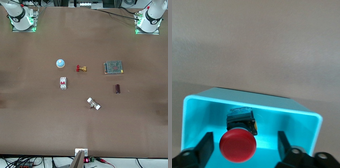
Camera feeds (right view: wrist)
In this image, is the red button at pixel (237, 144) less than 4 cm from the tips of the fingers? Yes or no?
yes

